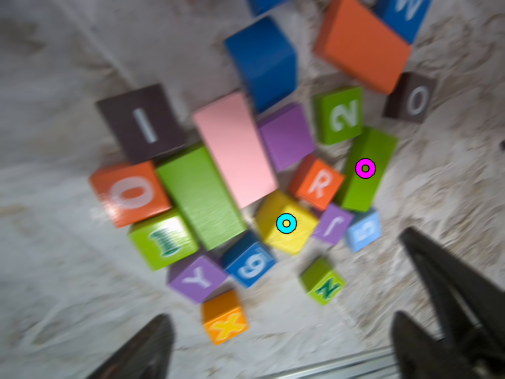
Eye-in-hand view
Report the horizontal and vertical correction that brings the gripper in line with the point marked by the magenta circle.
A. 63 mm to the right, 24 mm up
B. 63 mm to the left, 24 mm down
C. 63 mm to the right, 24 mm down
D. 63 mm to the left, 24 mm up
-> A
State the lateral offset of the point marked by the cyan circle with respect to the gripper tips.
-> 2 mm to the right
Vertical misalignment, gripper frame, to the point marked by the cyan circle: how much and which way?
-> 5 mm up
